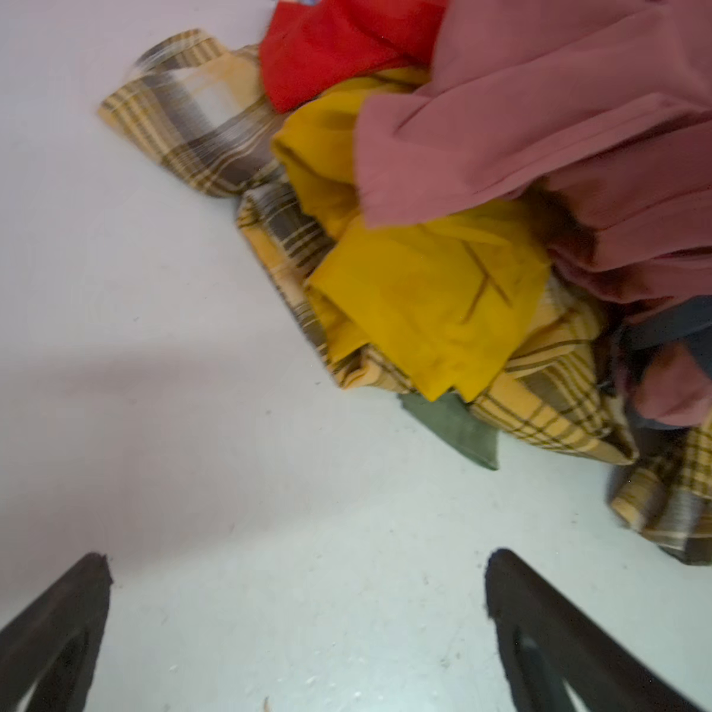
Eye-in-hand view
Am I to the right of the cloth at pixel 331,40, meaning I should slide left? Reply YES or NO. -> NO
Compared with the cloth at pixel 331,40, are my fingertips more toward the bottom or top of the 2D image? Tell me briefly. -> The fingertips are closer to the bottom edge than the cloth at pixel 331,40.
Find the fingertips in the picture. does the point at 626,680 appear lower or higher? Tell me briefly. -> In the picture, the point at 626,680 appears lower than the fingertips.
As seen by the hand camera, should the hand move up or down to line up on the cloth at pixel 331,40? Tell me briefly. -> Up, in its own frame.
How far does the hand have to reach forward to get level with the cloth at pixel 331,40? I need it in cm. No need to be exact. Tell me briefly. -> About 25 cm.
